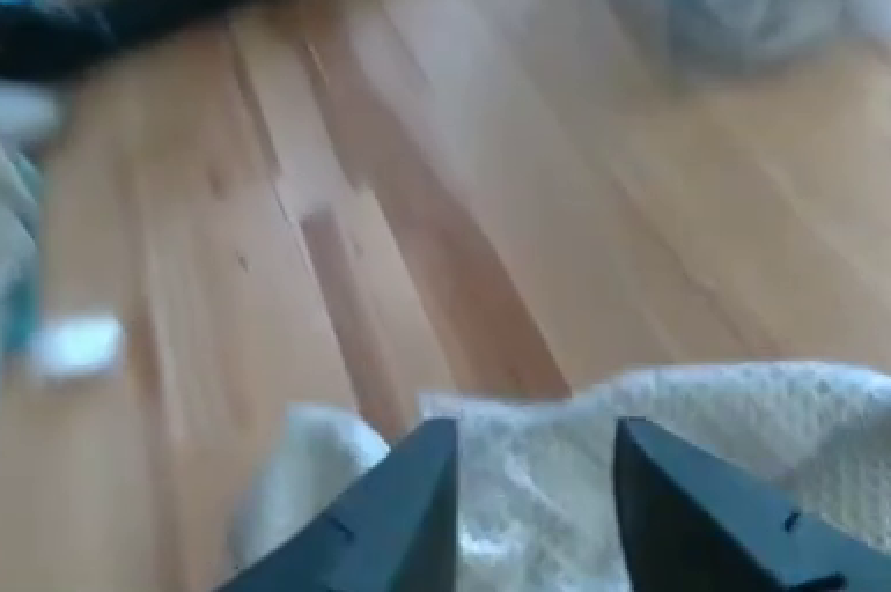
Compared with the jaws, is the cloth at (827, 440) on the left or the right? right
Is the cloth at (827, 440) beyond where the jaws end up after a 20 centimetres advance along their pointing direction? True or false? false
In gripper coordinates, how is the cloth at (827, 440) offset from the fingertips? right: 10.7 centimetres, then down: 7.0 centimetres, then forward: 12.6 centimetres
